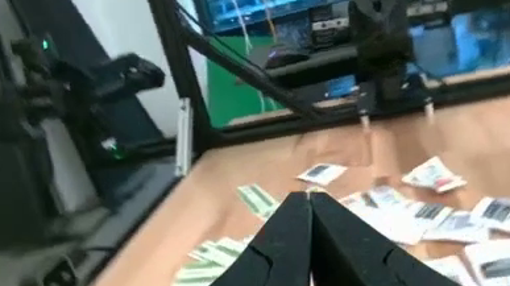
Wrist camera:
Question: Vertically, in the tool's frame, how far is it from the tool tip's line to the packets at pixel x=479, y=215? Use mm.
Answer: down 159 millimeters

Question: Should the jaws be shifted right to match up with the packets at pixel x=479, y=215? True or false?
Answer: true

Question: Project the fingertip-to-packets at pixel x=479, y=215 vector onto the approach axis: how long is it? Use mm.
Answer: 260 millimeters

